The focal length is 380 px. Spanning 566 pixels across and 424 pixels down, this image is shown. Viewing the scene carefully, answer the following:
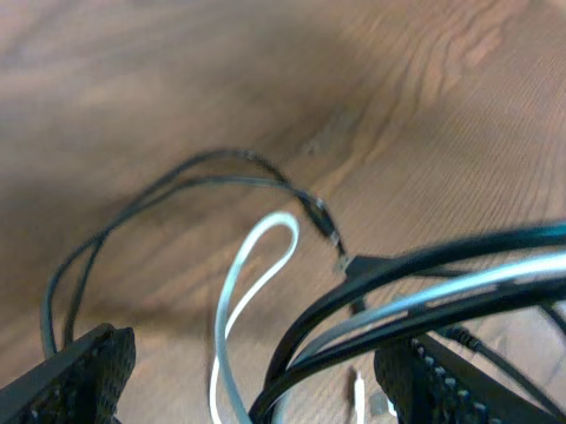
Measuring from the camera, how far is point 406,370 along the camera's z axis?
0.09 meters

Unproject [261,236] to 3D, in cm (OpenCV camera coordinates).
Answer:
(-1.7, 1.8, 29.2)

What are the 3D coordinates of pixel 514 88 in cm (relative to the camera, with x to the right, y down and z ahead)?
(28.3, -15.1, 48.6)

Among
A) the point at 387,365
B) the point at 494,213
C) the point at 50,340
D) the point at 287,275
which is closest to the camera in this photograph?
the point at 387,365

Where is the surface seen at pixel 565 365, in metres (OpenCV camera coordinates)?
(0.238, 0.130, 0.337)

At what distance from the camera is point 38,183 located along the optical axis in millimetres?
252

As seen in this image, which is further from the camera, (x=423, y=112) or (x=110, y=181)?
(x=423, y=112)

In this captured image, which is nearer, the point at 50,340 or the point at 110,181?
the point at 50,340

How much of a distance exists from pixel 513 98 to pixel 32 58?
512mm

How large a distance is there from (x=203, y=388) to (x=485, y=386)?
206 millimetres

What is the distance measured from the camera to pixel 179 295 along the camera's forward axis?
25.4 centimetres

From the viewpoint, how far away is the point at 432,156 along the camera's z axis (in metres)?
0.39

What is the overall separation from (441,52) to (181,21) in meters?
0.31

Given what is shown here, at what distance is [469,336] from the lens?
31.7 cm

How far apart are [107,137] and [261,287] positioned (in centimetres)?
16.3

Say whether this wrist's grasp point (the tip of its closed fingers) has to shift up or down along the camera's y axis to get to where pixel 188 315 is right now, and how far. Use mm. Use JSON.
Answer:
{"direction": "down", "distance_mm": 35}

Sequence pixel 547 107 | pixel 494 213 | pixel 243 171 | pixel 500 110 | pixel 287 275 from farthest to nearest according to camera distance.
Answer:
1. pixel 547 107
2. pixel 500 110
3. pixel 494 213
4. pixel 243 171
5. pixel 287 275

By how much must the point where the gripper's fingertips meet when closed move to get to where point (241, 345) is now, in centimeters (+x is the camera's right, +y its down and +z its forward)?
(-2.1, 5.5, 15.9)

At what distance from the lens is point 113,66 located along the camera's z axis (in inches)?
12.25

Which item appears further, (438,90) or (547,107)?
(547,107)

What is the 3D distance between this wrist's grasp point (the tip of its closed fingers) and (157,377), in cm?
16.6

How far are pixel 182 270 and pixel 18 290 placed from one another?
0.329 ft

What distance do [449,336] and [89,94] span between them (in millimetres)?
344

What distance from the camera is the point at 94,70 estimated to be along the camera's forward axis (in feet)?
1.00

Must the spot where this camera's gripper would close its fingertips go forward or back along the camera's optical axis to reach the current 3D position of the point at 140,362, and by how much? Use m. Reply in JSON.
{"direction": "forward", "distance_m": 0.135}

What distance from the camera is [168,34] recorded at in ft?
1.13

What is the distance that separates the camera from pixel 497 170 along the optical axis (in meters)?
0.41
